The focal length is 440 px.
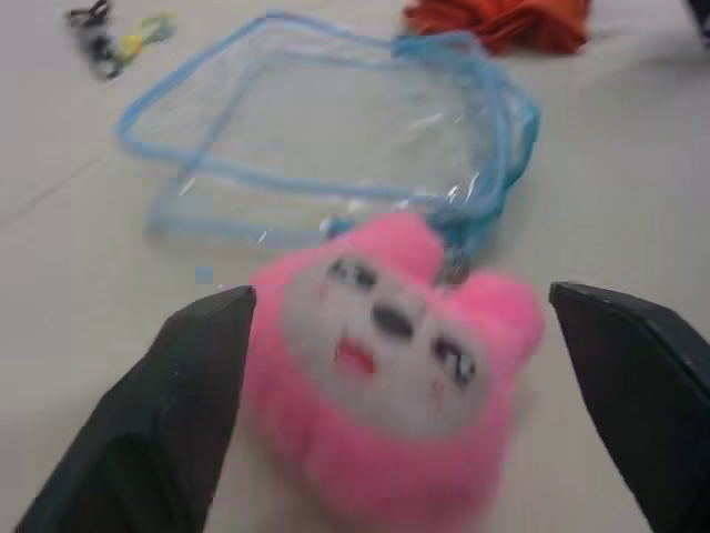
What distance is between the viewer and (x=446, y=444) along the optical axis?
11.4cm

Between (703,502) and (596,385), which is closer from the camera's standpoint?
(703,502)

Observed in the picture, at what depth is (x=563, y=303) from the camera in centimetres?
9.7

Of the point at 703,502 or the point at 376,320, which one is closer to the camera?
the point at 703,502

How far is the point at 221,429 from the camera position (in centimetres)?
7.8

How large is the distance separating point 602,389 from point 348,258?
0.275 ft

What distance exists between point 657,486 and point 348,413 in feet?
0.220

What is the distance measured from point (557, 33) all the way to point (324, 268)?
350mm

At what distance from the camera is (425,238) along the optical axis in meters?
0.170

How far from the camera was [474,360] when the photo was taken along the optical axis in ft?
0.407

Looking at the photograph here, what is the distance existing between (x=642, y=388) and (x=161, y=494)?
0.075 m

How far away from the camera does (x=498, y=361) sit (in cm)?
12.7

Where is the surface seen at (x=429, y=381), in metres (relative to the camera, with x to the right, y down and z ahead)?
(0.020, 0.030, 0.116)

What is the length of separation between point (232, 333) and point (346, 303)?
0.048 metres

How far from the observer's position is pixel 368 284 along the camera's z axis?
0.134 meters

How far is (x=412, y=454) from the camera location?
11.2 centimetres

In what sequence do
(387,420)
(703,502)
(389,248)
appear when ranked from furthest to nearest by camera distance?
(389,248), (387,420), (703,502)

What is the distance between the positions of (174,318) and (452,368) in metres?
0.073

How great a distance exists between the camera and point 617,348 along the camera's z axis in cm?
7.6

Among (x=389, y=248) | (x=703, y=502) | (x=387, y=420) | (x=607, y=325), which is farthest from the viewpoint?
(x=389, y=248)

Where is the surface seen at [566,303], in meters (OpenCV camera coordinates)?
(0.047, 0.008, 0.096)

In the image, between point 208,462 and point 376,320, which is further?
point 376,320

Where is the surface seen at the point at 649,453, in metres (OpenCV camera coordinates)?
(0.047, 0.030, 0.069)
